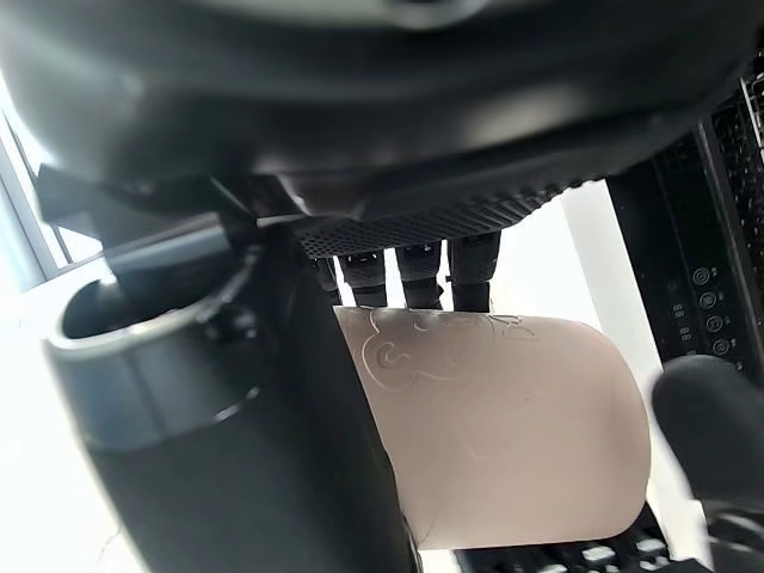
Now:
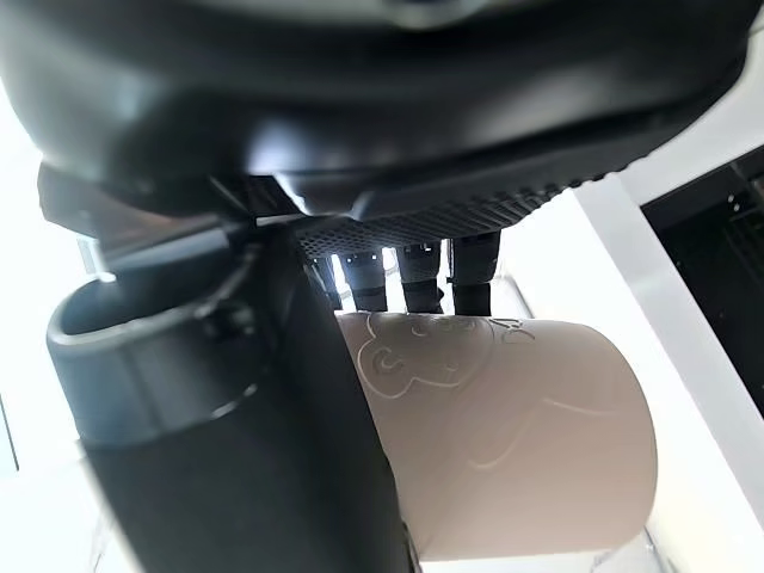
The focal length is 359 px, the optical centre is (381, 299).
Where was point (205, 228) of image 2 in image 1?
moved
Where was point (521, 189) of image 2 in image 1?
on the gripper
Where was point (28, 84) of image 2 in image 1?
on the gripper
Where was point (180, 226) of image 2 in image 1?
moved
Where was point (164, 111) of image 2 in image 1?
on the gripper
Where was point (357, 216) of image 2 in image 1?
on the gripper
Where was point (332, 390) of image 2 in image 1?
on the gripper
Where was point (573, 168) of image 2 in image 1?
on the gripper
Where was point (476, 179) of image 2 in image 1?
on the gripper
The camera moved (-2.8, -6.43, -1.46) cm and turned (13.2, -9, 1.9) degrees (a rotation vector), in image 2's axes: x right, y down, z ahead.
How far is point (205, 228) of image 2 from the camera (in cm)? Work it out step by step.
Same point in image 1: it moved, so can't triangulate
Depth by eye: about 5.1 cm
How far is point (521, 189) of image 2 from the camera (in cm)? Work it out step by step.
Same point in image 1: it moves with the camera, so can't triangulate
Depth by eye: about 6.5 cm
